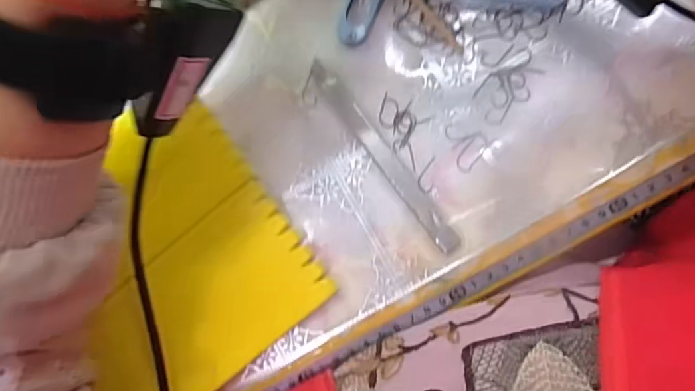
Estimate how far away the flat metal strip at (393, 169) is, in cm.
29.7
